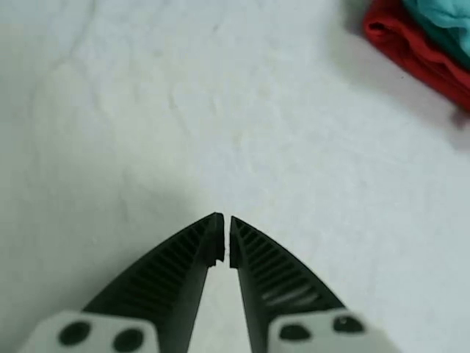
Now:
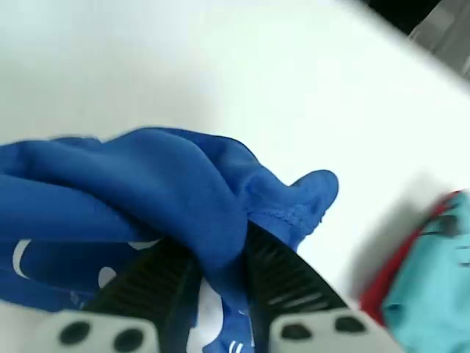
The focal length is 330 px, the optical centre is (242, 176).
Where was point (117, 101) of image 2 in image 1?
out of view
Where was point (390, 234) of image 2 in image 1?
out of view
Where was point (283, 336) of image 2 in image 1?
on the gripper
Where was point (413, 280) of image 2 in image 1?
out of view
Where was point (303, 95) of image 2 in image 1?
out of view
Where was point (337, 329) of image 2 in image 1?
on the gripper
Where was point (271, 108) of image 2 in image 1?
out of view
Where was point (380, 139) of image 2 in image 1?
out of view
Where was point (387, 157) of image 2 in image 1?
out of view
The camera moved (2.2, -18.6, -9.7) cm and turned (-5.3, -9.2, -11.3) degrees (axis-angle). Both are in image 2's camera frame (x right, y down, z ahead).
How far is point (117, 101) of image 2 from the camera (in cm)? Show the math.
Match in image 1: out of view, so can't triangulate
Depth by eye ≈ 26.6 cm
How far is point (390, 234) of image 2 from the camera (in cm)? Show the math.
Match in image 1: out of view, so can't triangulate
Depth by eye ≈ 29.0 cm
